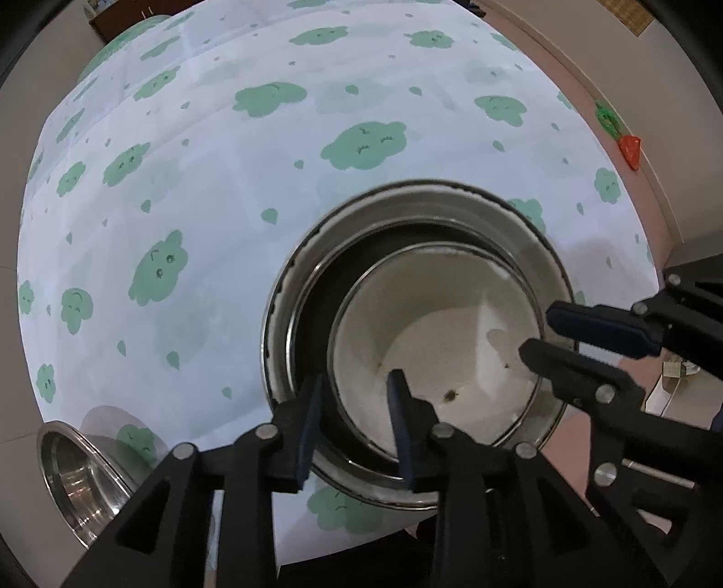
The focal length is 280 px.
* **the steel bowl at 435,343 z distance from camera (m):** 0.163
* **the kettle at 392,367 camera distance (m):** Kettle not visible
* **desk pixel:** 202,202
